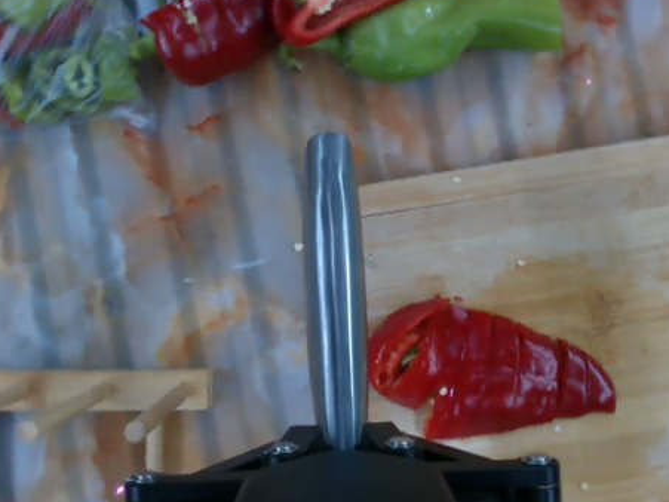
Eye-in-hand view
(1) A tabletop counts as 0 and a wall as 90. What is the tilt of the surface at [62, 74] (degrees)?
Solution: 13
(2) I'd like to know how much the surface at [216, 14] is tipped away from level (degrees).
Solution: 24
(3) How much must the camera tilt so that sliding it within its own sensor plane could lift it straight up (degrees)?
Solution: 88
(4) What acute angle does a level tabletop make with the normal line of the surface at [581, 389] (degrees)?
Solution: 81
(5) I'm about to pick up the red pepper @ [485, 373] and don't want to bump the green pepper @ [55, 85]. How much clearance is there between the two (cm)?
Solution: 18.7
